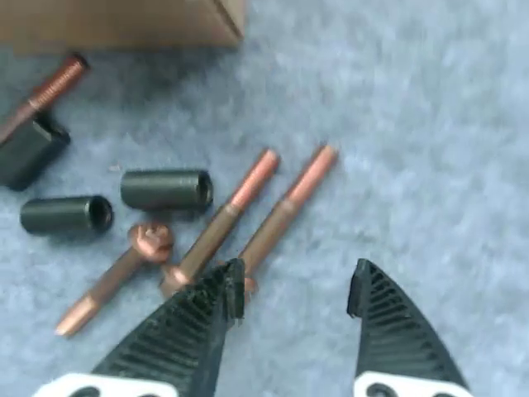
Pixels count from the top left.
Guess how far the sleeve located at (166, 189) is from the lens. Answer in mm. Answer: About 148 mm.
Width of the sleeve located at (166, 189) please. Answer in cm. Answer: Roughly 1.6 cm.
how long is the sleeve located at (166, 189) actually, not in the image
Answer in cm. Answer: Estimated 3.7 cm.
